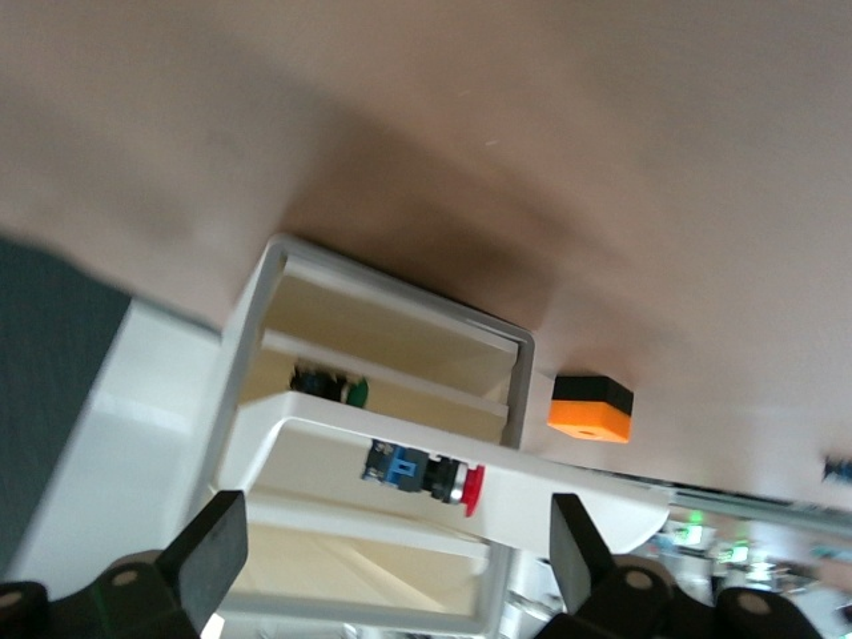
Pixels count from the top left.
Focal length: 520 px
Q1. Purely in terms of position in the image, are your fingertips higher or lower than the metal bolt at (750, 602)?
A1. Higher.

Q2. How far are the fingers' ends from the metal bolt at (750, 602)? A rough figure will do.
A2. About 10 cm.

